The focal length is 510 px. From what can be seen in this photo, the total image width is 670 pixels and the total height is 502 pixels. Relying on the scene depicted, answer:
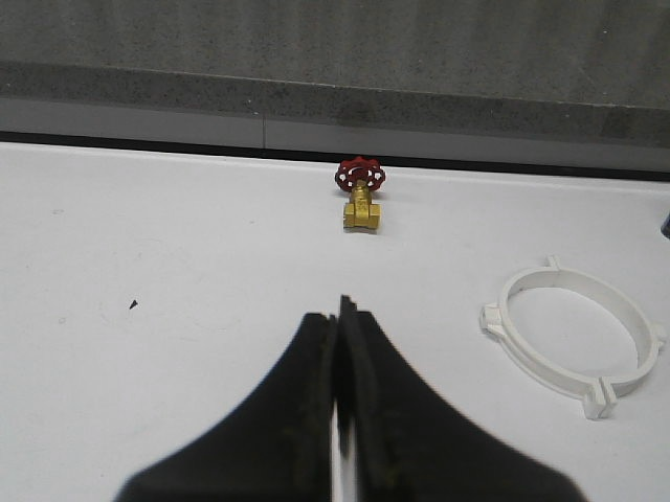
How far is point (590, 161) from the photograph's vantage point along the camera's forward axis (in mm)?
597

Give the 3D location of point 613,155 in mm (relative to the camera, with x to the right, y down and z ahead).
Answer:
(318, -83, 592)

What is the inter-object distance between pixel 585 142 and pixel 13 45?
0.625 m

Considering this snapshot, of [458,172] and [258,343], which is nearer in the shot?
[258,343]

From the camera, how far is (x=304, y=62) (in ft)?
1.861

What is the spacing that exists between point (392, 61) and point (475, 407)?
38.9 cm

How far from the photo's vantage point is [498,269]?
47.5 centimetres

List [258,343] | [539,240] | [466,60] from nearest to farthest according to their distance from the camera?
[258,343] < [539,240] < [466,60]

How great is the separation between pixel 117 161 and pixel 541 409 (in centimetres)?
47.4

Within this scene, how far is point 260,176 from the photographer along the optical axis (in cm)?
56.1

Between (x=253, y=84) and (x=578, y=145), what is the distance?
14.37 inches

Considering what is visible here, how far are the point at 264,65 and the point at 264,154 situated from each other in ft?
0.320

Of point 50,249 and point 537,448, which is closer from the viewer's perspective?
point 537,448

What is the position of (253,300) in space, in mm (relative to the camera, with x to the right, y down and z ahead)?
(-68, 60, 423)

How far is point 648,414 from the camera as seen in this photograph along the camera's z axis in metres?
0.369

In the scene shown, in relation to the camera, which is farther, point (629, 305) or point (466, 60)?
point (466, 60)

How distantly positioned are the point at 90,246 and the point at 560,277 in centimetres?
41.8

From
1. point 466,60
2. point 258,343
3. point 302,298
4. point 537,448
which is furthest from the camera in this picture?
point 466,60

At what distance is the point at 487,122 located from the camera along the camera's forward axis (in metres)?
0.557

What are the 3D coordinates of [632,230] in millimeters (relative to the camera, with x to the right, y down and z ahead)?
(304, 3, 530)

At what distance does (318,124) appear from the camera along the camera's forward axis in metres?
0.562

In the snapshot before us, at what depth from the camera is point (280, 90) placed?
0.532 meters

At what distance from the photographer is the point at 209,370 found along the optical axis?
14.56 inches
